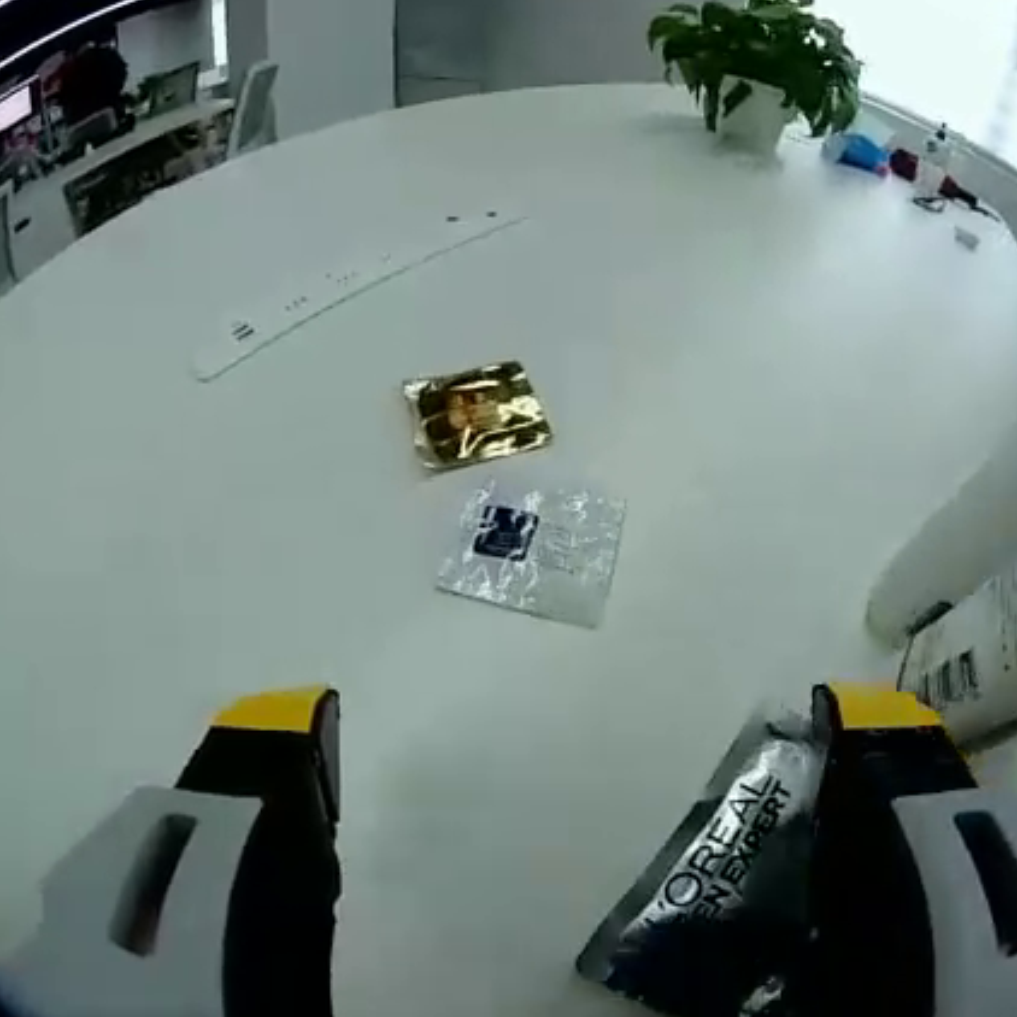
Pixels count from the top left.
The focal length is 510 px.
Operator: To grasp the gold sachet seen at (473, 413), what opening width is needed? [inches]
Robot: Approximately 2.5 in.
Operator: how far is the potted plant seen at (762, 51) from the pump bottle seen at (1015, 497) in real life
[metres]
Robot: Somewhere around 0.787 m.
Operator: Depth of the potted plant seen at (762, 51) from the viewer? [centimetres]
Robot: Roughly 55.5 cm from the viewpoint.
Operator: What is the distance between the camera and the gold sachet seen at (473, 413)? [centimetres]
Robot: The depth is 24.4 cm.
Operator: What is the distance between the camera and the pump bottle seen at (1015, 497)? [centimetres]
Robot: Depth: 11.3 cm.
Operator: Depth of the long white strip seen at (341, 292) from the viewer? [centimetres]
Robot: The long white strip seen at (341, 292) sits about 31.0 cm away.
